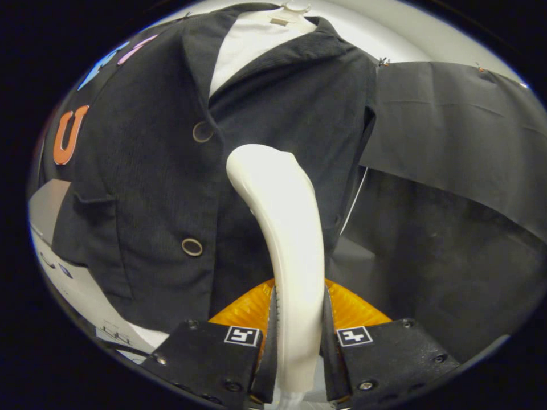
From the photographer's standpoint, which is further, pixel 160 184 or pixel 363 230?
pixel 363 230

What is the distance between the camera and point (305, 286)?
105 mm

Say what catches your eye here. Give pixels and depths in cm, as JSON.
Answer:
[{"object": "white garment steamer", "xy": [284, 239], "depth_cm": 11.5}]

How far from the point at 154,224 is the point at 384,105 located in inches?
35.28

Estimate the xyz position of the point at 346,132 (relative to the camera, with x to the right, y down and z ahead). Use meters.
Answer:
(0.089, -0.107, 0.202)

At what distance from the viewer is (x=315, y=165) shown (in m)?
0.202

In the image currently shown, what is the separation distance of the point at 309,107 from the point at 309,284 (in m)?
0.198

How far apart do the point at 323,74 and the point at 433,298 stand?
2.467 feet

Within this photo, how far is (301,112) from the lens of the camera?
176 millimetres

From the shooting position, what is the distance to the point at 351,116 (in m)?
0.196

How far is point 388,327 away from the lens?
5.3 centimetres

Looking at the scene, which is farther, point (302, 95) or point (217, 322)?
point (302, 95)

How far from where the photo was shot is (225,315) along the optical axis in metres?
0.087

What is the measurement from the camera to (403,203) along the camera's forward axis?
56.4 cm

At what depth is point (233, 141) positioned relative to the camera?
0.161 metres

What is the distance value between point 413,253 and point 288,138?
0.634 meters

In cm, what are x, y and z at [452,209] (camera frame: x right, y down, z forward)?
(55.2, 1.4, 36.7)

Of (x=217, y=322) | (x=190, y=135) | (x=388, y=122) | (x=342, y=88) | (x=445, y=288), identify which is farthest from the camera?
(x=388, y=122)
